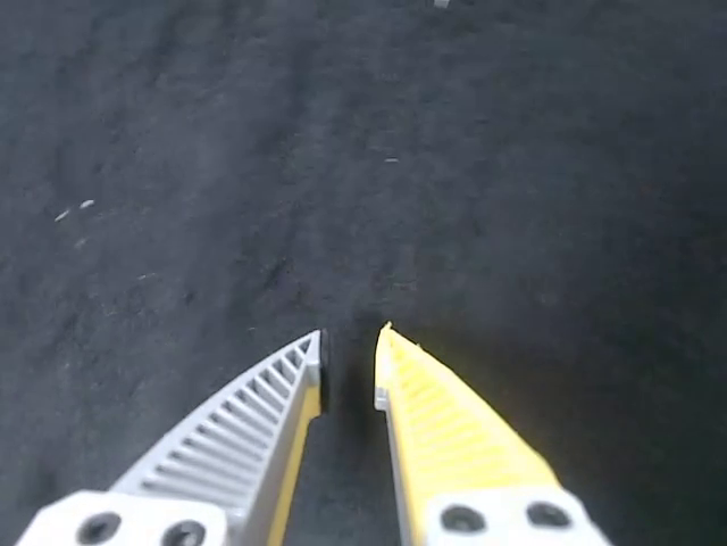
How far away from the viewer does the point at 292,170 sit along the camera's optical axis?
13.9 cm

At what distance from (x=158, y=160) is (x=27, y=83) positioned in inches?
1.79

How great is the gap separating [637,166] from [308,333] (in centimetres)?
9.8

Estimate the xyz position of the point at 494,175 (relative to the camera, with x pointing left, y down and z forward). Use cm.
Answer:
(-3.6, -2.6, 13.8)

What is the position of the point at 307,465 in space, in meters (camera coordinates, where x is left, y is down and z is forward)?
(0.014, 0.049, 0.131)

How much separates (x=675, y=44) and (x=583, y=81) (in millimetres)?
28

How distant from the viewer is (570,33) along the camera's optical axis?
142mm

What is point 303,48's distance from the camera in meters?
0.14

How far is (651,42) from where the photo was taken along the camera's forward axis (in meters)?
0.14

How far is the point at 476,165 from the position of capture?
0.456 feet

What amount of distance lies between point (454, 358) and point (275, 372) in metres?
0.05

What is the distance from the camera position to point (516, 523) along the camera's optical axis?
2.84 inches

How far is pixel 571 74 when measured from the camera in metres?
0.14

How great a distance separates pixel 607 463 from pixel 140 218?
0.14 meters

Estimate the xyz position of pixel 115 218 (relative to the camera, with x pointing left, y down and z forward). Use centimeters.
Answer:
(6.8, -1.5, 14.2)

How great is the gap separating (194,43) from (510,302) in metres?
0.11

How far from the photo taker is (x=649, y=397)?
0.13 metres

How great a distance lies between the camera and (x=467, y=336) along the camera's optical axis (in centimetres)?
13.3
